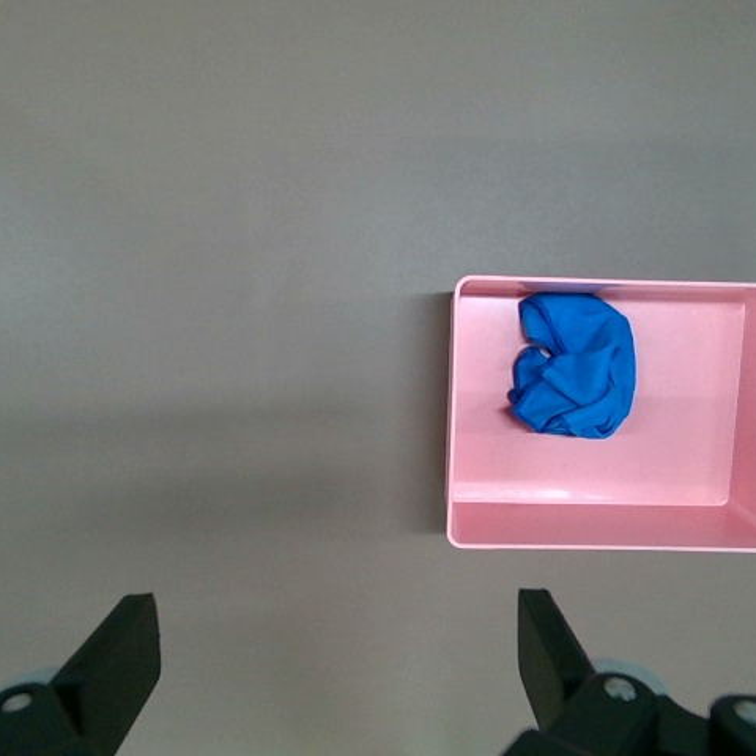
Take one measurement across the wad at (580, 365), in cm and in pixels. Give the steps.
Real size ≈ 11.6 cm
Edges: (518, 358), (635, 372)
Size in pixels = √((635 - 518)² + (372 - 358)²) = 118 px
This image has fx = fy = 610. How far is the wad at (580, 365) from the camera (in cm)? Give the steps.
Distance from the camera = focal length × real size / size in pixels = 610 × 11.6 / 118 = 60.0 cm
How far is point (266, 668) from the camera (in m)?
0.677
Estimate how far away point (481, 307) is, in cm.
62.5
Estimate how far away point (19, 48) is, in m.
0.597
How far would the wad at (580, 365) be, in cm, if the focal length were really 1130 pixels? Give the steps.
Distance from the camera = focal length × real size / size in pixels = 1130 × 11.6 / 118 = 111.1 cm
